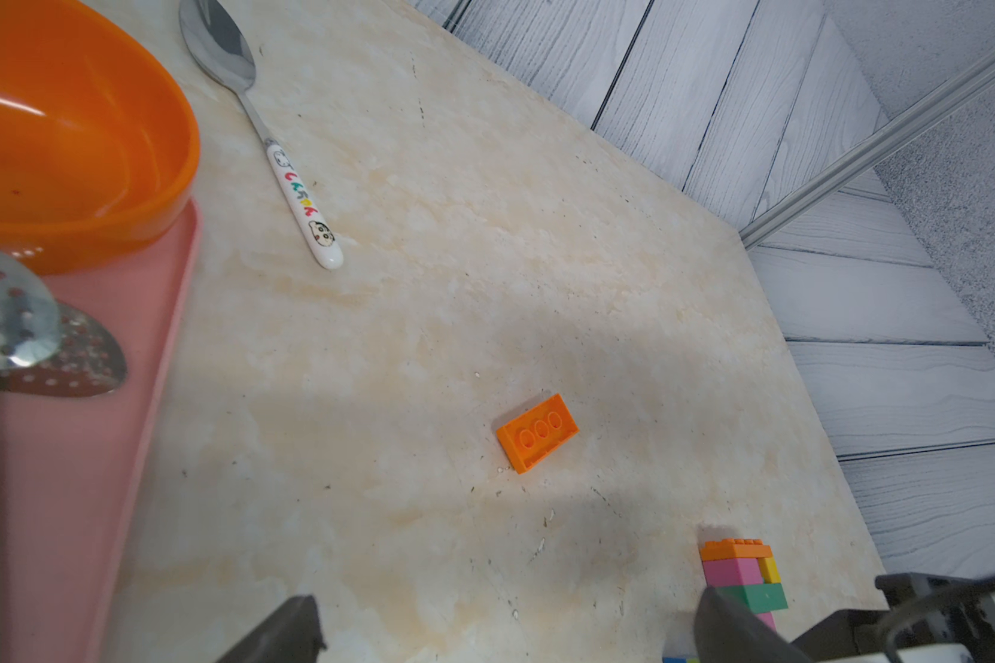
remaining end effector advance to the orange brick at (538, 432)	17 cm.
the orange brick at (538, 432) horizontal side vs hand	Right.
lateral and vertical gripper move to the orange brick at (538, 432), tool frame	Right 3 cm and down 7 cm.
